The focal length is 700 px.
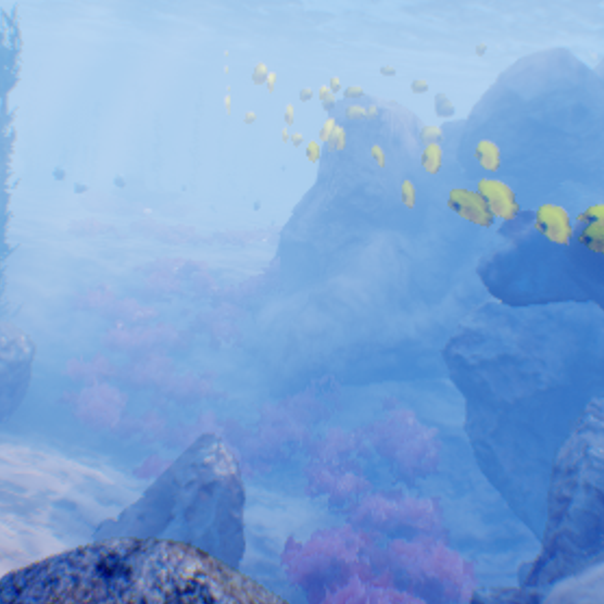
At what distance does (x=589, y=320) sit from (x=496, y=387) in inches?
96.1

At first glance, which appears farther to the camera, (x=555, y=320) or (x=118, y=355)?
(x=118, y=355)

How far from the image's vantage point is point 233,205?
5082 cm

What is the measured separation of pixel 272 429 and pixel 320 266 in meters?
5.95

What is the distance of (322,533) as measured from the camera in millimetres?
12122

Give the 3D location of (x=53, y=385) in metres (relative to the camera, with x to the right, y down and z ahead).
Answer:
(-6.09, 1.93, 17.89)

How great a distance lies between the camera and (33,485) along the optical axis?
1138cm

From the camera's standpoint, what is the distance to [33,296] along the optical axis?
2303cm

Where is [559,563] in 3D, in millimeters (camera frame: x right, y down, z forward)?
(3043, 3001, 8470)

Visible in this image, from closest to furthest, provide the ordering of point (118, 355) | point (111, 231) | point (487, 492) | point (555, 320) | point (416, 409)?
point (555, 320) < point (487, 492) < point (416, 409) < point (118, 355) < point (111, 231)

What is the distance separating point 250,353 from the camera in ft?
67.9

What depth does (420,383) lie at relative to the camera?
1883 centimetres

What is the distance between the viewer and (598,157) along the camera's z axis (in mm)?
19031

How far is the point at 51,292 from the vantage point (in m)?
23.6

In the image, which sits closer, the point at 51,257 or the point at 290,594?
the point at 290,594

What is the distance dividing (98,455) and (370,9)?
1155 inches

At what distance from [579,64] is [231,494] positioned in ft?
50.6

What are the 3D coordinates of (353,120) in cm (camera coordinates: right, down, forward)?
(143, -502, 1846)

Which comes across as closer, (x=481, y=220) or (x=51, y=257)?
(x=481, y=220)

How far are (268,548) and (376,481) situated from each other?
13.8 ft

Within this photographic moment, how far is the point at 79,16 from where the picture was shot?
5151cm

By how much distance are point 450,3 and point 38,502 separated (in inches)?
1179

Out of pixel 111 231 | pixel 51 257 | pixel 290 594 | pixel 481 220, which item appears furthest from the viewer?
pixel 111 231
